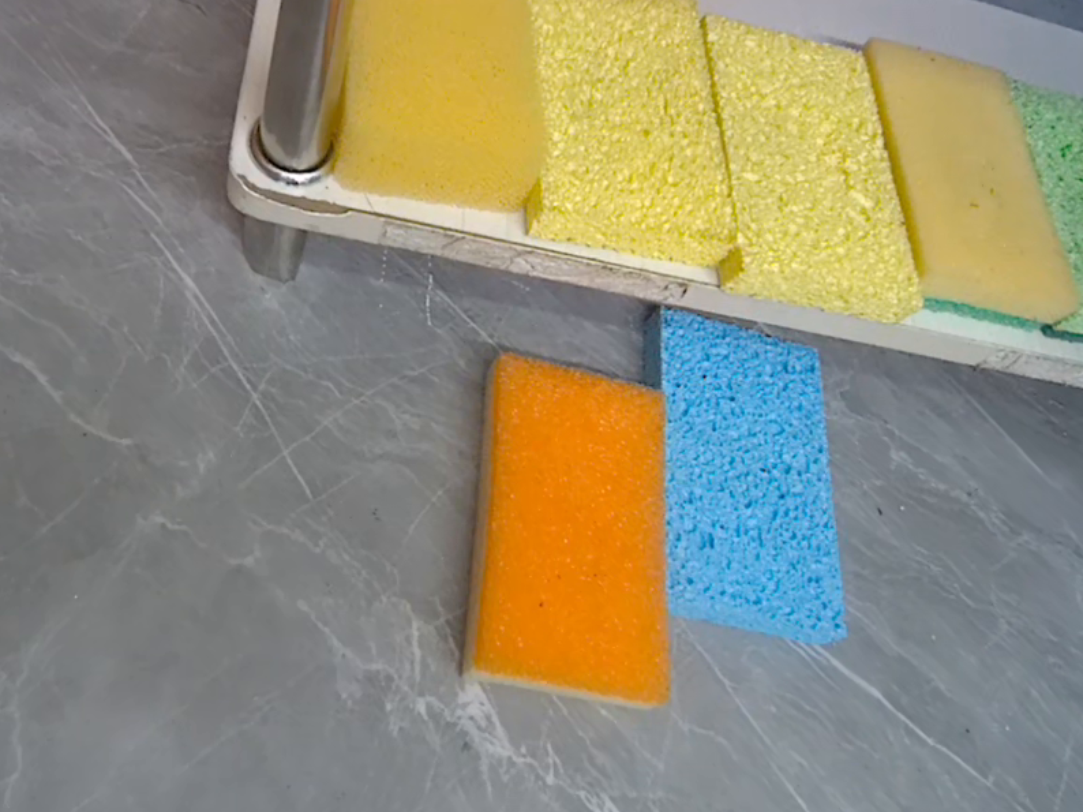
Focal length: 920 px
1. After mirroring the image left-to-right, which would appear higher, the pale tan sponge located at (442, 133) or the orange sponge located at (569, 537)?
the pale tan sponge
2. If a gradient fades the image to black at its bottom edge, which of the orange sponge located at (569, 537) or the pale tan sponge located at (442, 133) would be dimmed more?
the orange sponge
